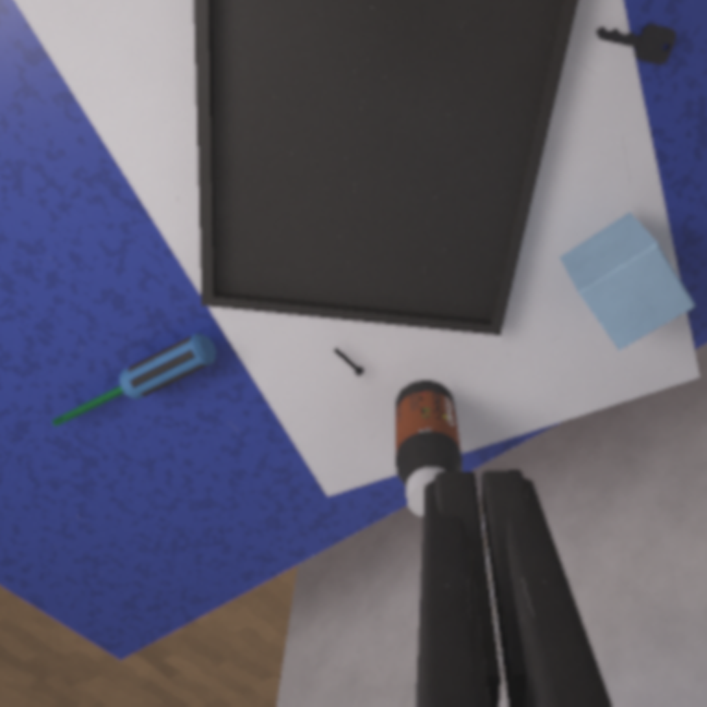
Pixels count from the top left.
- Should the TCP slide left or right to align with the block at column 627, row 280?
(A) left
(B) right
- (B)
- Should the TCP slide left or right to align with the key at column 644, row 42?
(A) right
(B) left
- (A)
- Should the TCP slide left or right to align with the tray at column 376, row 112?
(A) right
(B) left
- (B)
